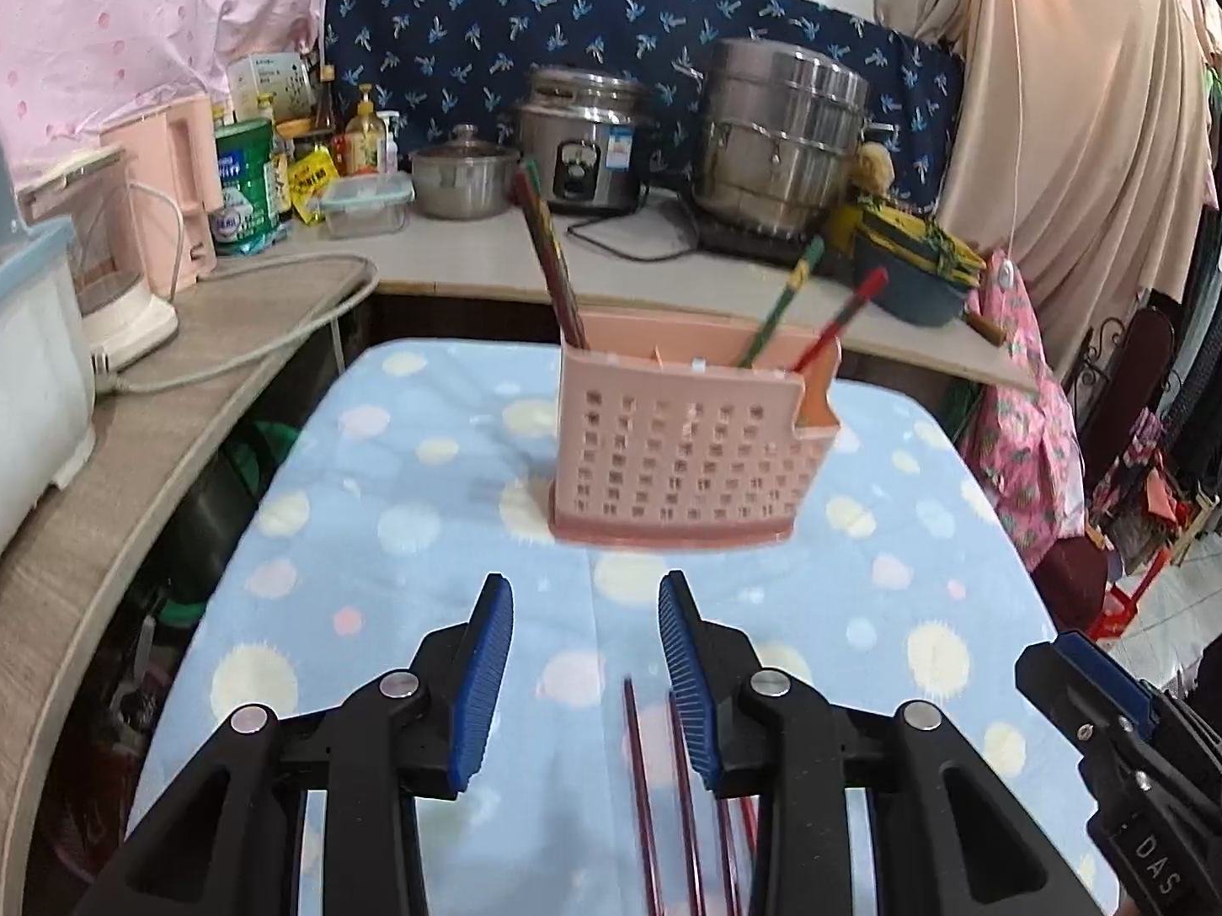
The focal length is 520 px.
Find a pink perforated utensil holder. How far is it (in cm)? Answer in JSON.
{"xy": [677, 445], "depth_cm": 30.1}
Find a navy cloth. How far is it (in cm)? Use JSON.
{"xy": [448, 46], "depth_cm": 83.3}
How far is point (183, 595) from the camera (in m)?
0.442
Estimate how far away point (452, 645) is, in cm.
9.1
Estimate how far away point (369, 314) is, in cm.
67.6
